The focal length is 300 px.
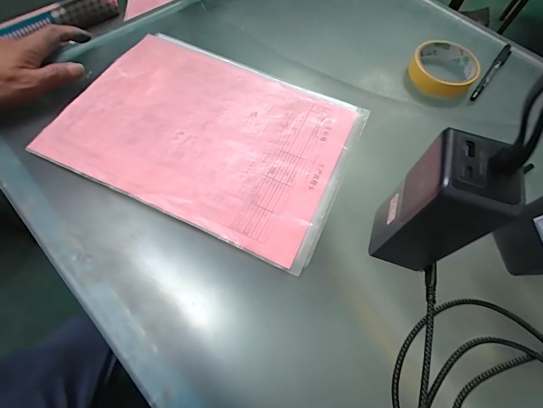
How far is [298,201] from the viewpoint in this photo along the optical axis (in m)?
0.30

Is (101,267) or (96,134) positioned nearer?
(101,267)

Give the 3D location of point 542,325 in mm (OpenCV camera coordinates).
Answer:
(280, 126, 311)

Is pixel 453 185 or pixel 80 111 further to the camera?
pixel 80 111

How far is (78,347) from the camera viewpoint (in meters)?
0.54

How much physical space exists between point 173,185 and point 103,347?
441 millimetres

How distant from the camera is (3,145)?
12.49 inches

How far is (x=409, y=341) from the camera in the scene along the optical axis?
245 mm

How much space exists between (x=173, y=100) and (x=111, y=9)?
0.71 m

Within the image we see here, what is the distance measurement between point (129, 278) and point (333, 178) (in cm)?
21.9

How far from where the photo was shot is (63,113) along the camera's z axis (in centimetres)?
34.1

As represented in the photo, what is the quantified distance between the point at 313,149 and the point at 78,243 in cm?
25.3

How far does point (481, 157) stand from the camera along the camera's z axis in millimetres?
182

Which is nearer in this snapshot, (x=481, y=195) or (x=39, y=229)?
(x=481, y=195)

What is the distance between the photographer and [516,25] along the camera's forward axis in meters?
1.68

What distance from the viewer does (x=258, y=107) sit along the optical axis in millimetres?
361

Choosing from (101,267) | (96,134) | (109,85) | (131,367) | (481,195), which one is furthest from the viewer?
(109,85)

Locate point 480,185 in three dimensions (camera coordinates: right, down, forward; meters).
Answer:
(0.120, -0.010, 0.173)

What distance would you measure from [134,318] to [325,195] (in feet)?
0.69

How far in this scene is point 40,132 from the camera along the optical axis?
32.7cm

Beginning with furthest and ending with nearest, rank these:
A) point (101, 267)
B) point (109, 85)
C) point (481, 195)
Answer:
point (109, 85)
point (101, 267)
point (481, 195)

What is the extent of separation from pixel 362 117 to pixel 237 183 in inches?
6.85

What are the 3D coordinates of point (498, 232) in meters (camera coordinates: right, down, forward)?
(0.213, 0.027, 0.282)
